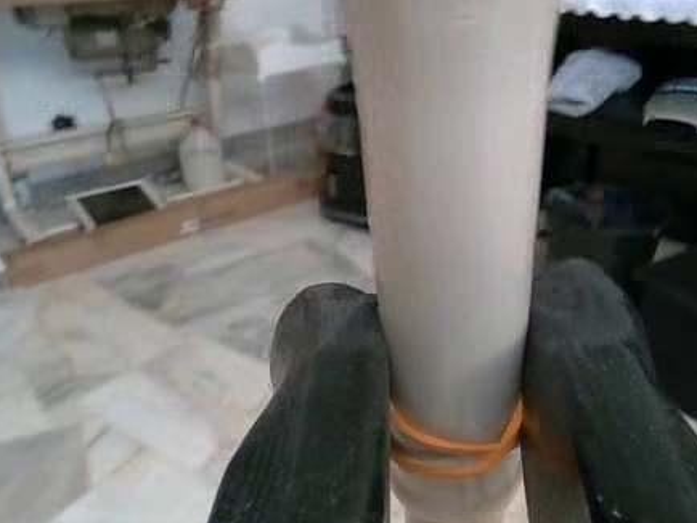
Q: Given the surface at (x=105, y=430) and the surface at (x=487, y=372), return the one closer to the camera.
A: The surface at (x=487, y=372) is in front.
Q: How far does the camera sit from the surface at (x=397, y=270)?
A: Estimated at 8.1 cm.
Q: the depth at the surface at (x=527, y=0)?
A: The camera is 6.4 cm from the surface at (x=527, y=0).
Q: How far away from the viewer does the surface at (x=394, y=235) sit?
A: Its depth is about 7.9 cm.
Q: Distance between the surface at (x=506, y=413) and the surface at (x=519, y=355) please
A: Approximately 0.9 cm.
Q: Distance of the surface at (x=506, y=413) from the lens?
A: Around 8.9 cm.
